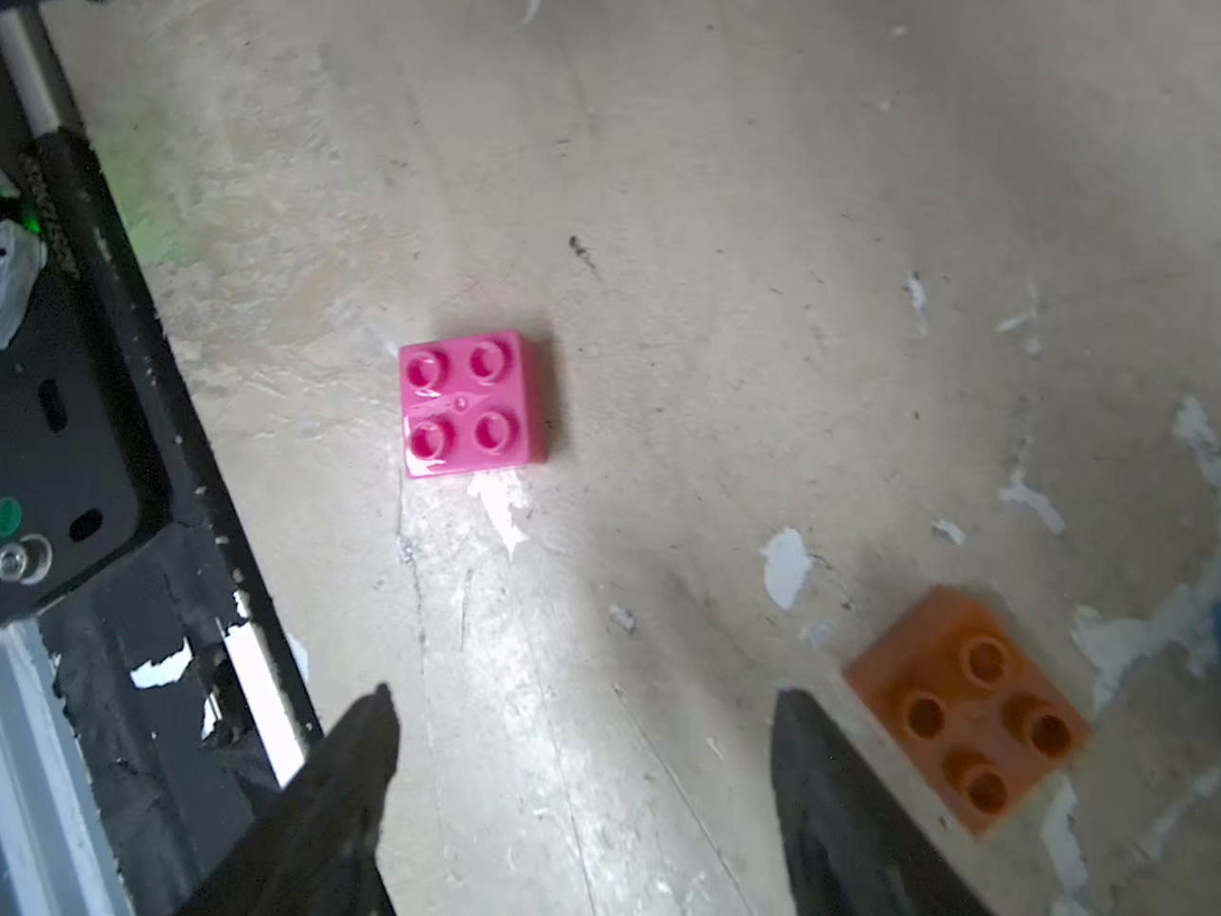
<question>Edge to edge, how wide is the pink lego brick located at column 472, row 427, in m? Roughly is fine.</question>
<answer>0.03m.</answer>
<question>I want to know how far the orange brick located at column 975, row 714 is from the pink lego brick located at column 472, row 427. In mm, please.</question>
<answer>122mm.</answer>
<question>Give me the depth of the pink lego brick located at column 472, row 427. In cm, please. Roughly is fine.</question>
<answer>15cm.</answer>
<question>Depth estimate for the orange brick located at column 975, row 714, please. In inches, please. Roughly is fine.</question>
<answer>5in.</answer>
